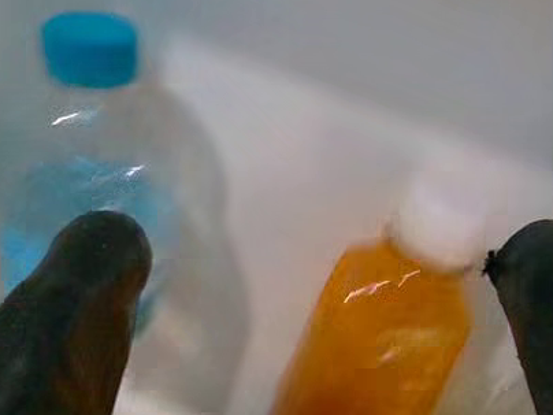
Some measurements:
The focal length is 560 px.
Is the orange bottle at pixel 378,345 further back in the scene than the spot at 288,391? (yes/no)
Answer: No
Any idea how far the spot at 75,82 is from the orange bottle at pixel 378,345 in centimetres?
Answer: 12.8
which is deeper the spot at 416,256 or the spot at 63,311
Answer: spot at 416,256
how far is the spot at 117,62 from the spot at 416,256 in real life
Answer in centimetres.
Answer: 11.3
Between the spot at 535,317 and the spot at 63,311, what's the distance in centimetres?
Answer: 7.0
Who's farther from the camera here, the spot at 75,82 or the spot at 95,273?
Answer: spot at 75,82
